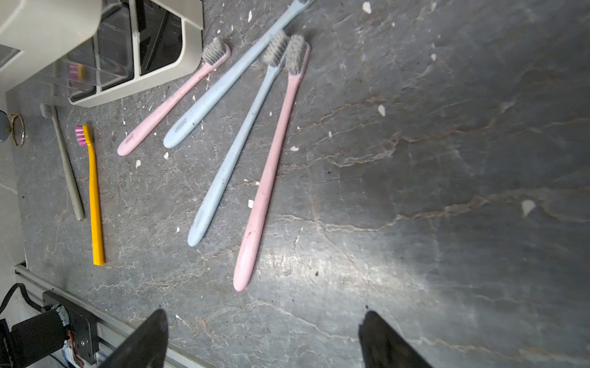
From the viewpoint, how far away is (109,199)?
0.290 m

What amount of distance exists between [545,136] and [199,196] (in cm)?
22.8

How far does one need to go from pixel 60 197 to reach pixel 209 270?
1.126 ft

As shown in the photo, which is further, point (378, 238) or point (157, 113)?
point (157, 113)

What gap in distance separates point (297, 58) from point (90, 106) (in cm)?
29.7

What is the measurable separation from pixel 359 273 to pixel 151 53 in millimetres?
246

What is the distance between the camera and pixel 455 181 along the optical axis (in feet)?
0.450

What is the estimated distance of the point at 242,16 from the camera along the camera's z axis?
0.184 metres

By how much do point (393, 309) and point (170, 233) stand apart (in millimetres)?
212

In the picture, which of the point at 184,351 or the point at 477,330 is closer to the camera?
the point at 477,330

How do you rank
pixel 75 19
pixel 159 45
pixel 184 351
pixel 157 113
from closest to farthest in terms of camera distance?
pixel 75 19 < pixel 159 45 < pixel 157 113 < pixel 184 351

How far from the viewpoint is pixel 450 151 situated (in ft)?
0.449

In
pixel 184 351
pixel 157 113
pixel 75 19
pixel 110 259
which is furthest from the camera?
pixel 110 259

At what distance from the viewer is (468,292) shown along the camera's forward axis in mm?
139

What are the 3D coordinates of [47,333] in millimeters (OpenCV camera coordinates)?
(-384, 218, 333)

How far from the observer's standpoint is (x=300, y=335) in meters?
0.185

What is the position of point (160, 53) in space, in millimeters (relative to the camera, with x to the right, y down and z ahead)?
(-122, -111, 206)

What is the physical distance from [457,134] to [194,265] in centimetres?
23.0

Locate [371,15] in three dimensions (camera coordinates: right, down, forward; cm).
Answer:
(4.4, -9.2, 14.7)

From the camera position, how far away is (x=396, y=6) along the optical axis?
0.463ft

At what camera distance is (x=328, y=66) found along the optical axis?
0.160 metres

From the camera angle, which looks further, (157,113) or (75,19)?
(157,113)

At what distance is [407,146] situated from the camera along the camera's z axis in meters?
0.145
